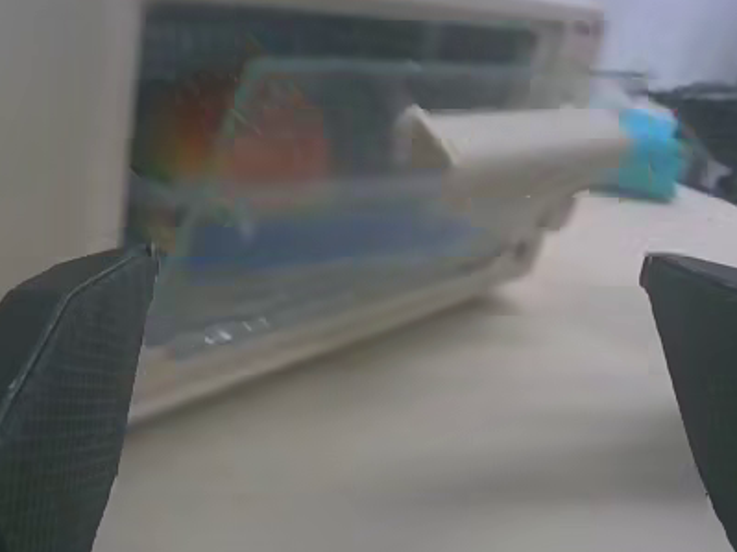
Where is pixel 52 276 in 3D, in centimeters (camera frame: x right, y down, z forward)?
(-3.6, 0.0, 8.1)

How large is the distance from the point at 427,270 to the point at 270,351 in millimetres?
101

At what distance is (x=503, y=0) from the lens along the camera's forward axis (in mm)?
309

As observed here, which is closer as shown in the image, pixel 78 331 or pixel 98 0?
pixel 78 331

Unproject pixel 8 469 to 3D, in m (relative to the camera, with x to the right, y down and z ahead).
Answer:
(-0.030, 0.016, 0.061)

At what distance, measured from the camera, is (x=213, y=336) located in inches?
10.86

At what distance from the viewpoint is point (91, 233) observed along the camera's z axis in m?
0.21

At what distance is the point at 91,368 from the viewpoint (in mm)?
77

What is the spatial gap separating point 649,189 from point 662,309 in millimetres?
631

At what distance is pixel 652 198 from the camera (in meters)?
0.67

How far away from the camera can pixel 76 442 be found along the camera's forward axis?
0.07 meters

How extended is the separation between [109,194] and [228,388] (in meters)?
0.12

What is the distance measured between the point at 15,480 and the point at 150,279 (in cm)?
4.0

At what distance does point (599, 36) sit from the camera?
0.39 meters

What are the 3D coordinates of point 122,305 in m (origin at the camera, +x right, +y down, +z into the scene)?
(-0.029, 0.003, 0.087)

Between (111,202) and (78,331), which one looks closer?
(78,331)

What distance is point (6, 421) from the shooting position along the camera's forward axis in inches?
2.40

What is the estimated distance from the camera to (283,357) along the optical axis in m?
0.30

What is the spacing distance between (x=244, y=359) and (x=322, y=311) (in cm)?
4.4
